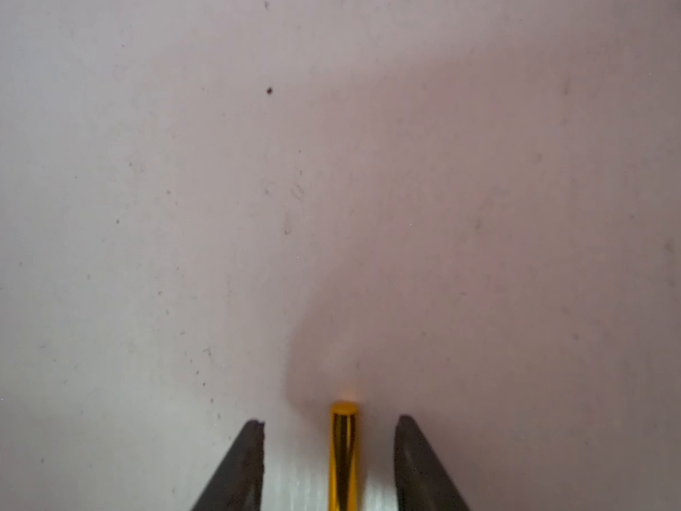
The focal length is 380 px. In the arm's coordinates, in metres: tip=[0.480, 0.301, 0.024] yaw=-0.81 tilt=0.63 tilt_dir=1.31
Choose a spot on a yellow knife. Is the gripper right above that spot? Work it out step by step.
Yellow knife: pixel (343, 471)
Going straight down, the gripper lands at: (345, 426)
Gap right in the picture ≈ -0.001 m
Gap up in the picture ≈ -0.011 m
Picture right, in the arm's axes = (cos(yaw), sin(yaw)) = (cos(-0.81), sin(-0.81)) = (0.689, -0.724)
Picture up, in the arm's axes = (-sin(yaw), cos(yaw)) = (0.724, 0.689)
Move = gap right × picture right + gap up × picture up = -0.001 × (0.689, -0.724) + (-0.011) × (0.724, 0.689) = (-0.009, -0.007) m
Target = tip + move = (0.480, 0.301) + (-0.009, -0.007) = (0.471, 0.294) m
Distance to move = √((-0.009)² + (-0.007)²) = 0.011 m
Lined up (within 0.02 m)? 0.011 < 0.02, so yes
